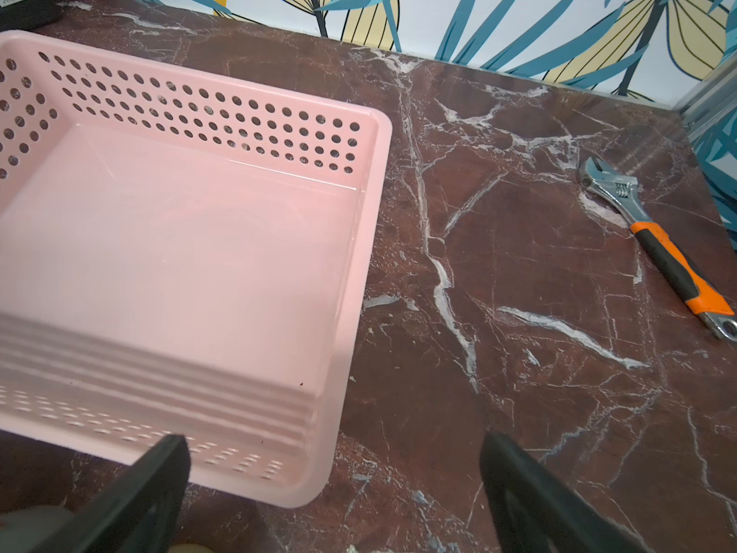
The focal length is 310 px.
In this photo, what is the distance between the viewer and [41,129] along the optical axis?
0.856 ft

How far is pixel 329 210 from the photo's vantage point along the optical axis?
11.87 inches

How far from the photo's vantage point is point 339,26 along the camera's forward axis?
44.1 centimetres

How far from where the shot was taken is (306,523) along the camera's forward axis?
20.5cm

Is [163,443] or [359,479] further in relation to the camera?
[359,479]

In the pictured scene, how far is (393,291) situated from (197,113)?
0.770 feet

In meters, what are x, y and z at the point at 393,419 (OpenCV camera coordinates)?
(0.017, 0.101, 0.240)

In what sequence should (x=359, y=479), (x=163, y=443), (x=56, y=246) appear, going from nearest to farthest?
(x=163, y=443), (x=359, y=479), (x=56, y=246)

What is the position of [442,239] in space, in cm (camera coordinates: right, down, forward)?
(7.1, -3.4, 31.6)

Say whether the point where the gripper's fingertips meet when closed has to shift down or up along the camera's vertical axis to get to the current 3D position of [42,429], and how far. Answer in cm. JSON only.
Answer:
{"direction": "down", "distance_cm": 1.8}

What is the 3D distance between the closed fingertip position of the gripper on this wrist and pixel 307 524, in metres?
0.15

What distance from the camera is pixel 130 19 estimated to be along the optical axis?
1.240 ft

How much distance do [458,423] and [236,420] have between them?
0.549 feet

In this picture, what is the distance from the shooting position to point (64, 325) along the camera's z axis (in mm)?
219

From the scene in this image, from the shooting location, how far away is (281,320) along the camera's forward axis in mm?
252

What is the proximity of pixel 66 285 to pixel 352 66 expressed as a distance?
0.39m

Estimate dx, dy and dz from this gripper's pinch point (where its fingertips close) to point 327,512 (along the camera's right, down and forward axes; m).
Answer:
(-0.018, 0.099, 0.114)

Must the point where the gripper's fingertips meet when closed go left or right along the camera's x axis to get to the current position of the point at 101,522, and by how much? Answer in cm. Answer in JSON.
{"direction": "left", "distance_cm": 4.3}

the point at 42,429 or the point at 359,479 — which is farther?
the point at 359,479

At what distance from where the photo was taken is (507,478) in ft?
0.29

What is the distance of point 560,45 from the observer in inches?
17.55

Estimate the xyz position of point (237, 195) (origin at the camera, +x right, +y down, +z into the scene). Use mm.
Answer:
(-129, -74, 291)

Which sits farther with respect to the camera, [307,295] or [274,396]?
[307,295]

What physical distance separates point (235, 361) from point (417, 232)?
0.656ft

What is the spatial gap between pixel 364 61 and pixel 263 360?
37.9cm

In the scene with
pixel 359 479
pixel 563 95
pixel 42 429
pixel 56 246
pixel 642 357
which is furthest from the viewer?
pixel 563 95

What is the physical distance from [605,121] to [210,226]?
49.4cm
